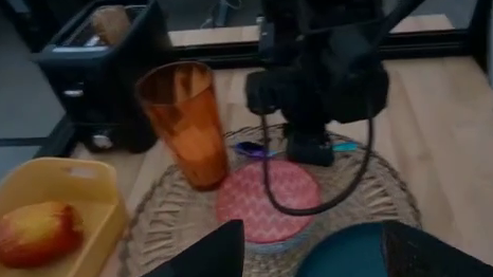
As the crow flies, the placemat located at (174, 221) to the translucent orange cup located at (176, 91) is seven inches.
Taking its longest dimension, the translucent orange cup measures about six inches.
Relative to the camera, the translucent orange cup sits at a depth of seventeen inches.
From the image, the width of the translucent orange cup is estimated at three inches.
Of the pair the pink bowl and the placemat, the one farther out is the placemat.
